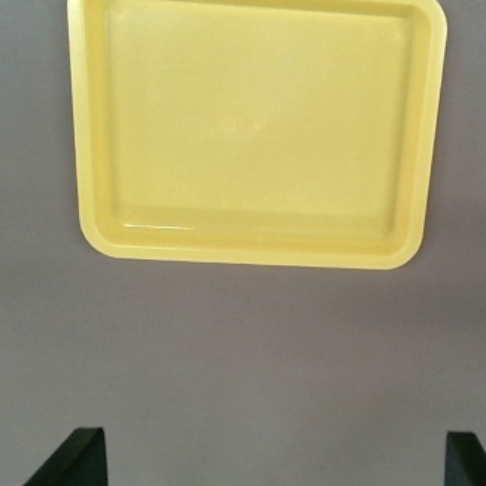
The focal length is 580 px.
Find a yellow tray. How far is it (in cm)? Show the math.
Position in the image: (255, 112)
Endpoints: (74, 108), (434, 132)
Apparent size = sqrt((434 - 74)**2 + (132 - 108)**2) = 361 px
Real size ~ 33.1 cm
Distance = focal length * real size / apparent size = 580 * 33.1 / 361 = 53.2 cm
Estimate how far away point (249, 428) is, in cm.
66.0
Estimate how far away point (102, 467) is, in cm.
14.8
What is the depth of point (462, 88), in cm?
55.7
